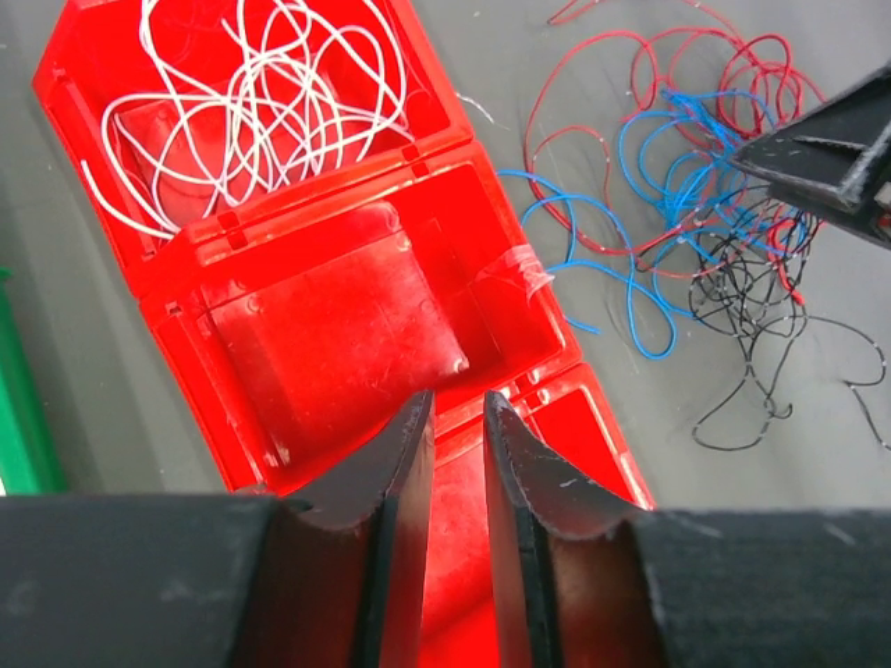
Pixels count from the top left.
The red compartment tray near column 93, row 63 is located 10.3in from the end effector's fingertips.
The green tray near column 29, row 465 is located 7.6in from the end effector's fingertips.
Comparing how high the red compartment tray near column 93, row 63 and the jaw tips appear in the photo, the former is higher.
